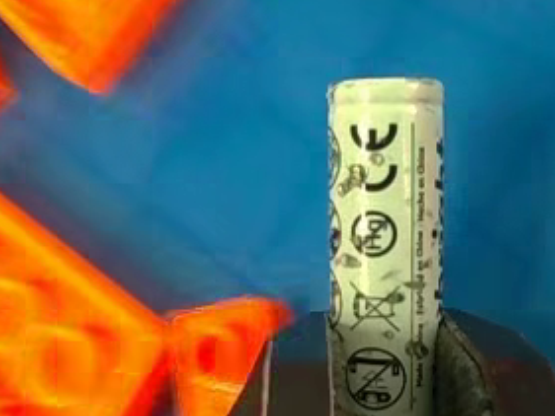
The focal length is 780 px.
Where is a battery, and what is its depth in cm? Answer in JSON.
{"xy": [386, 121], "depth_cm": 8.8}
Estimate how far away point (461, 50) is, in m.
0.118
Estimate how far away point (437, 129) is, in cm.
9.0
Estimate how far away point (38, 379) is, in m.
0.127
